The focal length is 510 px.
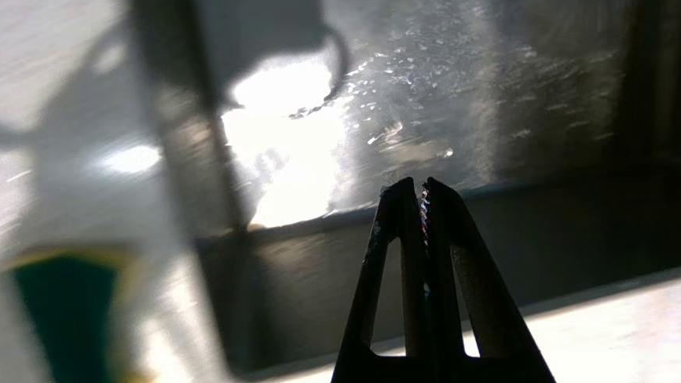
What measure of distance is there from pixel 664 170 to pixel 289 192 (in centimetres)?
40.2

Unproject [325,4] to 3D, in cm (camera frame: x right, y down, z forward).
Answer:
(-1.2, -17.2, 48.3)

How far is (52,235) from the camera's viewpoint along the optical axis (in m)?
0.266

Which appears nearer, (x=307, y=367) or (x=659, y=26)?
(x=307, y=367)

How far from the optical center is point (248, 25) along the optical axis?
1.556 feet

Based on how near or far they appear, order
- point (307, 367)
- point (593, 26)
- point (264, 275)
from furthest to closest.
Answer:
point (593, 26)
point (264, 275)
point (307, 367)

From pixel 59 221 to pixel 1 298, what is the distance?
5.2 centimetres

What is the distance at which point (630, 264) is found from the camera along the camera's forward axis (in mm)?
372

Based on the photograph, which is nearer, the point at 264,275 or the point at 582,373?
the point at 582,373

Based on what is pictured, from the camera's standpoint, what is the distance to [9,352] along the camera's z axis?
0.278 m

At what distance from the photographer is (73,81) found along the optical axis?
0.821 ft

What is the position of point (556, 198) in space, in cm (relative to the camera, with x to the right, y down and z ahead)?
(22.0, 0.8, 50.4)

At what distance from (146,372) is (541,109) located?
448 millimetres

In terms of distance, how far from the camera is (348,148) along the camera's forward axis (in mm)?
510

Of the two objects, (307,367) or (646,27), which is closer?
(307,367)

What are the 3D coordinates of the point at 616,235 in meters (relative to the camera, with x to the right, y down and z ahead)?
(0.235, 0.037, 0.414)

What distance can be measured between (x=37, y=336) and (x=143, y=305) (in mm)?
50

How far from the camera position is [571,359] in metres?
0.349

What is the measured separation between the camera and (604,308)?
34.6cm

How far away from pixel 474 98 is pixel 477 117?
0.77 inches

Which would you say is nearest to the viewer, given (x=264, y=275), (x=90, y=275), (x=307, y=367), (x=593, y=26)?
(x=90, y=275)

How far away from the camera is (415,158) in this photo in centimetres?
52.1

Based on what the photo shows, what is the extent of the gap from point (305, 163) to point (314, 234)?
70 millimetres
